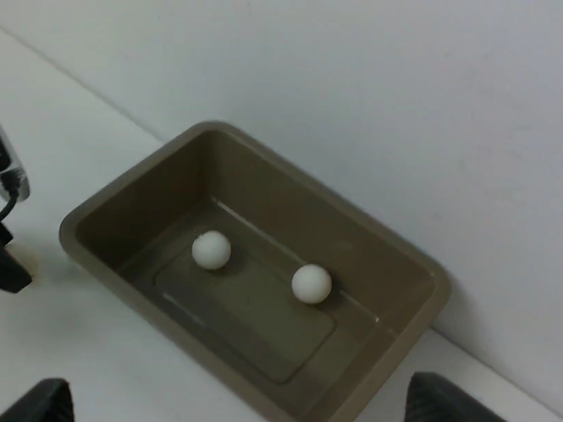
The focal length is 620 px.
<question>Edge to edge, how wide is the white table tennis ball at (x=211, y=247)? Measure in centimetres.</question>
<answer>4.1 cm</answer>
